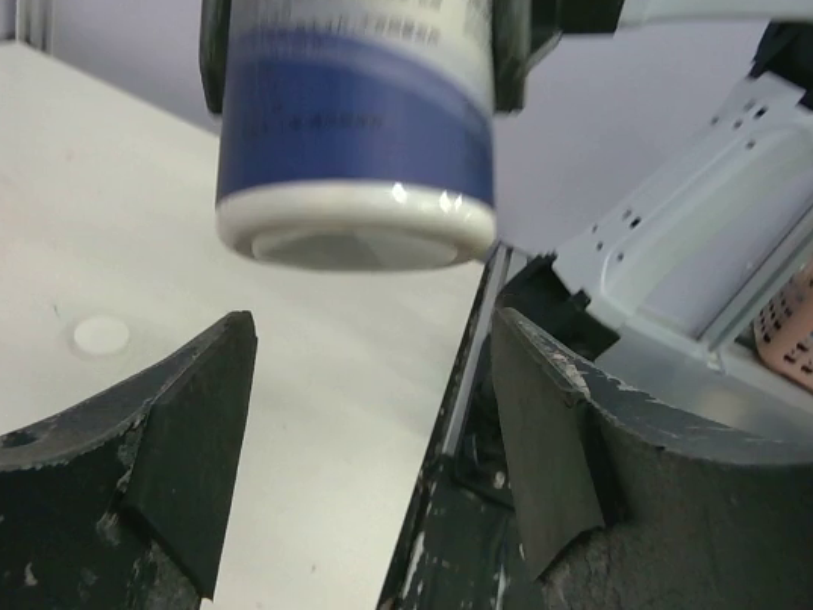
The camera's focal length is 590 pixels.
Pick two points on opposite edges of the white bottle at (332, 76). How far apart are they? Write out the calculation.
Physical span: about 4.5 cm
Edges: (227, 76), (492, 76)
Span in the image = 492 - 227 = 265 px
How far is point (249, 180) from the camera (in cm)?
8.9
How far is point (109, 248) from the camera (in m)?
0.530
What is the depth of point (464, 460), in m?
0.462
